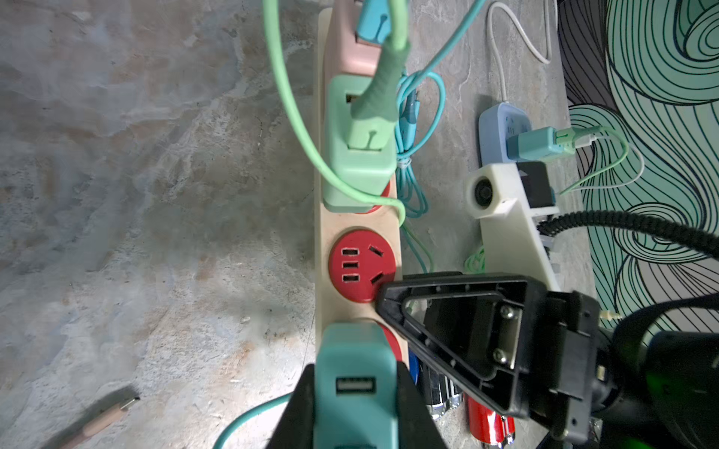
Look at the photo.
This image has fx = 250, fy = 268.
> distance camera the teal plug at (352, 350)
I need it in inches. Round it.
Somewhere near 3 in.
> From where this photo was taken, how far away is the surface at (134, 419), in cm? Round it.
15 cm or so.
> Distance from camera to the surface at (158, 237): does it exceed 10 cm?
yes
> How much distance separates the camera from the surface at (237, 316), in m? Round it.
About 0.18 m from the camera.
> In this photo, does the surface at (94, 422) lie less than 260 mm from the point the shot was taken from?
yes
